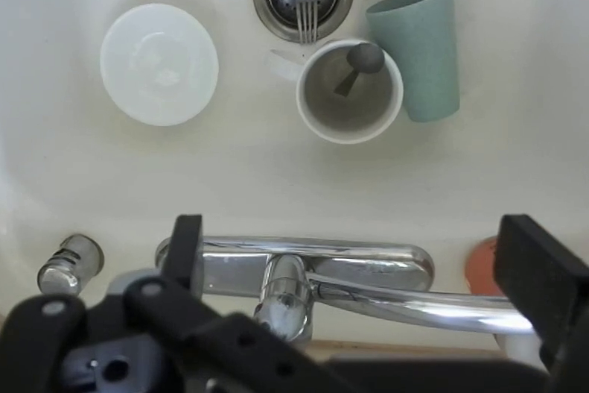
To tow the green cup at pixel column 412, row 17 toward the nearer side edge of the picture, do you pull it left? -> no
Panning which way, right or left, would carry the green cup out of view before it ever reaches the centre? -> left
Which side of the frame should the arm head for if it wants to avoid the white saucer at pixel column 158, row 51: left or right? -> right
